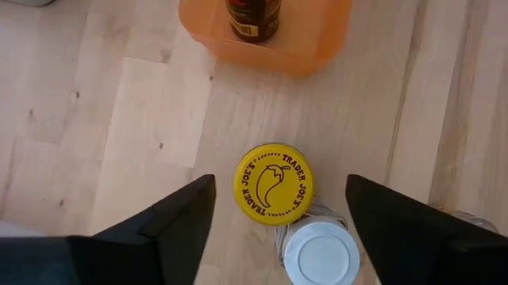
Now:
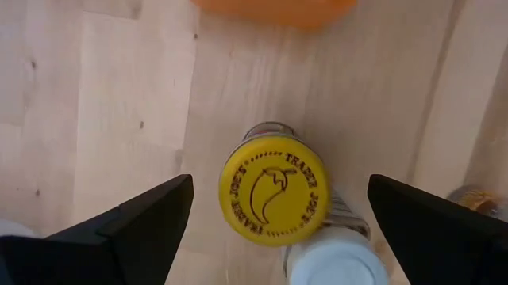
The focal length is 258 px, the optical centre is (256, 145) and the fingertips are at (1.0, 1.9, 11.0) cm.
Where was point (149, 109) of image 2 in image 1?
[168, 133]
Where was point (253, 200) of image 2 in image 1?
[258, 189]
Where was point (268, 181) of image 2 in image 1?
[269, 174]
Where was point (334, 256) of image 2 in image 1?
[318, 233]
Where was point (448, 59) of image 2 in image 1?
[407, 100]
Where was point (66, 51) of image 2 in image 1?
[105, 86]
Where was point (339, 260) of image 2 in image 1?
[322, 238]
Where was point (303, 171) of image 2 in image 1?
[295, 167]
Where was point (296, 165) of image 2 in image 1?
[290, 163]
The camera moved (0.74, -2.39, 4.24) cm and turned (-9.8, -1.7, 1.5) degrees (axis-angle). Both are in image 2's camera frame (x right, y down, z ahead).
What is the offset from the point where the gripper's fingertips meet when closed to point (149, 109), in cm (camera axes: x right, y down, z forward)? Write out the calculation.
Match in image 1: (168, 133)
Lens distortion: small
With the camera's turn undone = (168, 133) rotated by (9.8, 1.7, -1.5) degrees = (174, 91)
Shift in x = 174 - 149 = 25 px
Pixels from centre = 174 - 256 = -82 px
Depth = (focal length · move right - pixels from centre · move ahead) / shift = (258 · 0.74 - (-82) · 4.24) / 25 = (190.92 - (-347.68)) / 25 = 538.6 / 25 = 21.5 cm
Right of the camera = (x - centre x) · depth / focal length = (149 - 256) · 21.5 / 258 = -8.9 cm
Down from the camera = (y - centre y) · depth / focal length = (109 - 145) · 21.5 / 258 = -3.0 cm
Offset = (right, down, depth) - fingertips = (-8.9, -3.0, 21.5) - (1.0, 1.9, 11.0) = (-9.9, -4.9, 10.5) cm
Is that point where the fingertips would close? no
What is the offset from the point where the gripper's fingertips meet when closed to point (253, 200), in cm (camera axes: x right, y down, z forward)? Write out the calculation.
Match in image 1: (258, 189)
Lens distortion: small
With the camera's turn undone = (258, 189) rotated by (9.8, 1.7, -1.5) degrees = (266, 144)
Shift in y = 144 - 200 = -56 px
Pixels from centre = 144 - 145 = -1 px
Depth = (focal length · move down - pixels from centre · move ahead) / shift = (258 · (-2.39) - (-1) · 4.24) / (-56) = (-616.62 - (-4.24)) / (-56) = -612.38 / (-56) = 10.9 cm
Right of the camera = (x - centre x) · depth / focal length = (253 - 256) · 10.9 / 258 = -0.1 cm
Down from the camera = (y - centre y) · depth / focal length = (200 - 145) · 10.9 / 258 = 2.3 cm
Offset = (right, down, depth) - fingertips = (-0.1, 2.3, 10.9) - (1.0, 1.9, 11.0) = (-1.1, 0.4, -0.1) cm
Is that point where the fingertips would close? yes
